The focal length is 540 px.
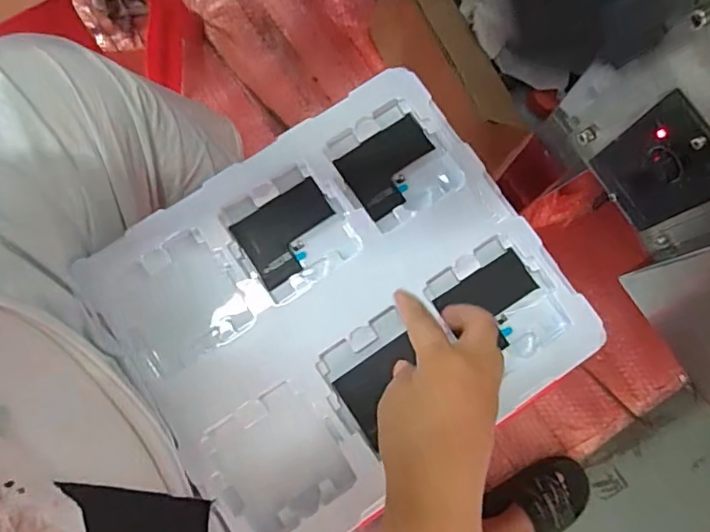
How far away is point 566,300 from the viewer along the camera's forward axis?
0.417 meters

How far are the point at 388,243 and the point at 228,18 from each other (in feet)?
2.627

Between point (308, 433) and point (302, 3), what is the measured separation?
892 mm

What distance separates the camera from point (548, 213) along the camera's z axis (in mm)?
890

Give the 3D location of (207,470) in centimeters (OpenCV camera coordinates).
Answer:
(-10.7, 14.9, 39.4)

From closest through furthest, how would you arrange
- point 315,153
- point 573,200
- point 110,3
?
1. point 315,153
2. point 573,200
3. point 110,3

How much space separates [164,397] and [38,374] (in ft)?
0.370

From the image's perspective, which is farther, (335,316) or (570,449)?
(570,449)

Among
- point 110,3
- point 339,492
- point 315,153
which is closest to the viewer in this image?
point 339,492

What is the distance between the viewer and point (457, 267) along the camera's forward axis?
42.2 centimetres

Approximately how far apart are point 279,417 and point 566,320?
0.231 meters

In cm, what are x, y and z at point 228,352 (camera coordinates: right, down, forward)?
(-9.7, 6.7, 41.5)

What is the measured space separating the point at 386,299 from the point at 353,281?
30mm

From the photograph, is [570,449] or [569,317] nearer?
[569,317]

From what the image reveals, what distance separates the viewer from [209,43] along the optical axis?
3.422 ft

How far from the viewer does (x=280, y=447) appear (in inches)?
15.84

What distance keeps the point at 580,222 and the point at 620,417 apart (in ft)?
1.114

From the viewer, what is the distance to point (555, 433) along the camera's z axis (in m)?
0.899

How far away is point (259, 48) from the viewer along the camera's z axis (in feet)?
3.335

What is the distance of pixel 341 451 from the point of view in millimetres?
400

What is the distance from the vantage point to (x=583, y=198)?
857mm

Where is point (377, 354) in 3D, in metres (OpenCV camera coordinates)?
(0.017, 0.067, 0.409)

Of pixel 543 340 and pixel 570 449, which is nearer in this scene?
pixel 543 340
